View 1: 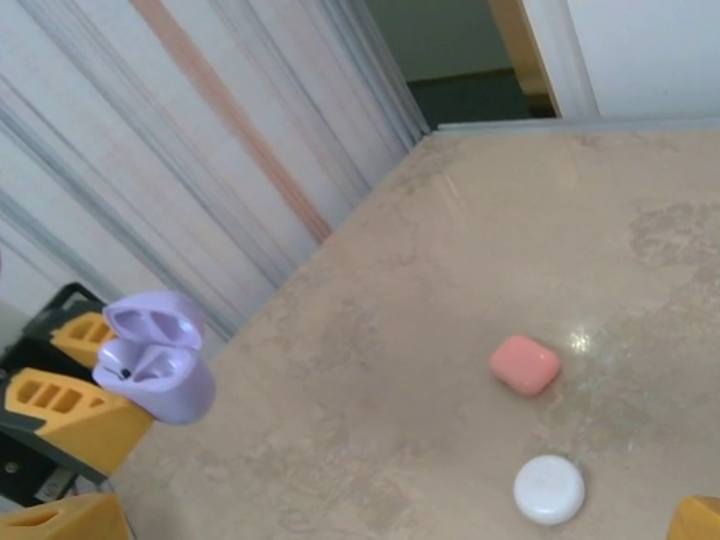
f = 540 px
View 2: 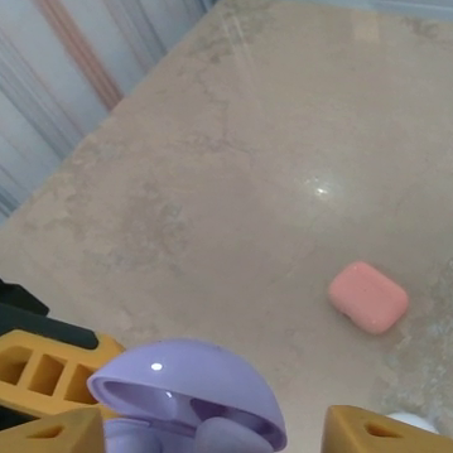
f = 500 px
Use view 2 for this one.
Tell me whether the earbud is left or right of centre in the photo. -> left
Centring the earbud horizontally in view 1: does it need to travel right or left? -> right
